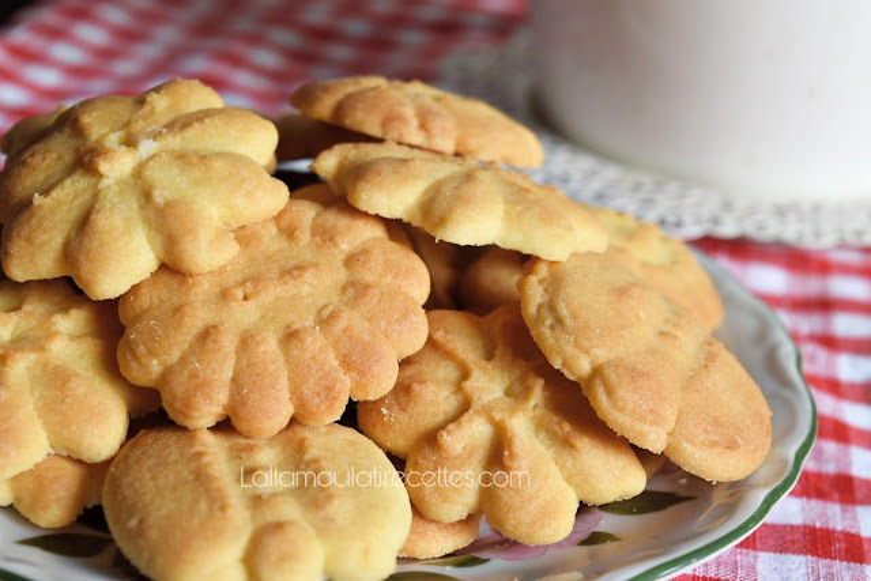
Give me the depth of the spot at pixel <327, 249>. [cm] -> 22.5 centimeters
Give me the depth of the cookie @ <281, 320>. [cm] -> 21.5 centimeters
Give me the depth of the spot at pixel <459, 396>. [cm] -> 22.0 centimeters
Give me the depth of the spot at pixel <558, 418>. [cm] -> 21.8 centimeters
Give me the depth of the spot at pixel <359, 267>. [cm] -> 22.2 centimeters
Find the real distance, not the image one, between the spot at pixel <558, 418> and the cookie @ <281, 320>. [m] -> 0.044 meters
